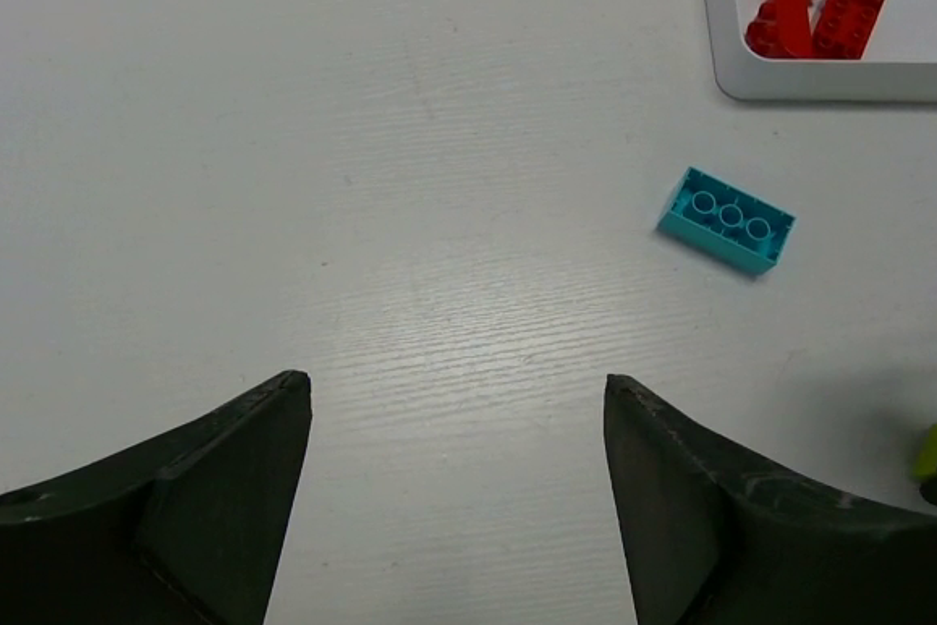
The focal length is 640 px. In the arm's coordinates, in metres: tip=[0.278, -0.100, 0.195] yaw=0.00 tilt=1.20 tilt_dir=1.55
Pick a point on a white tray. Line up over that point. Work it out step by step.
White tray: pixel (936, 31)
Going straight down, the gripper lands at: (446, 459)
Error right in the picture: about 0.306 m
Error up in the picture: about 0.268 m
Picture right, in the arm's axes = (cos(yaw), sin(yaw)) = (cos(0.00), sin(0.00)) = (1.000, 0.000)
Picture up, in the arm's axes = (-sin(yaw), cos(yaw)) = (0.000, 1.000)
Move = error right * picture right + error up * picture up = 0.306 * (1.000, 0.000) + 0.268 * (0.000, 1.000) = (0.306, 0.268) m
Target = tip + move = (0.278, -0.100) + (0.306, 0.268) = (0.584, 0.168) m
Length of the move = sqrt(0.306^2 + 0.268^2) = 0.407 m
Lined up to begin with (within 0.02 m)? 0.407 >= 0.02, so no
